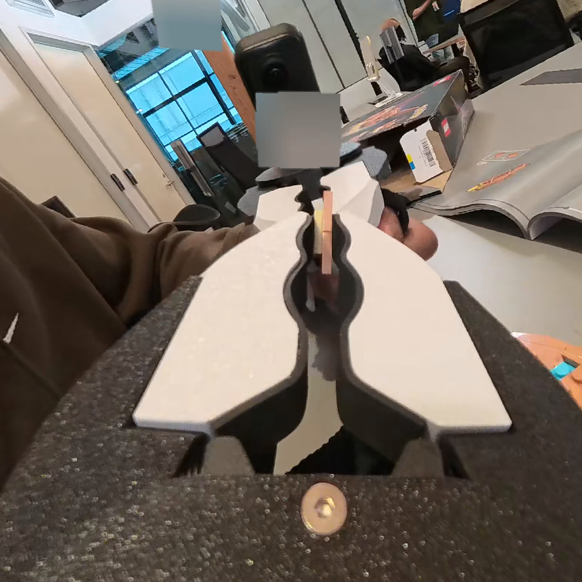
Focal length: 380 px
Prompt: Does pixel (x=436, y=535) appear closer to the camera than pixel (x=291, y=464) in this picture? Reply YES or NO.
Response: YES

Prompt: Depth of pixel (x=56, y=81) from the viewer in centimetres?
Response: 295.5 cm

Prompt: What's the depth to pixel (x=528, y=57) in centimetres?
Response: 178.1 cm

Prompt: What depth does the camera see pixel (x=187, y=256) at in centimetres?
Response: 41.2 cm

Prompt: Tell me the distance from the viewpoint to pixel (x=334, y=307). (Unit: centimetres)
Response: 26.6 cm

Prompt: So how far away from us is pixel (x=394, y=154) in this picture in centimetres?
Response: 53.5 cm

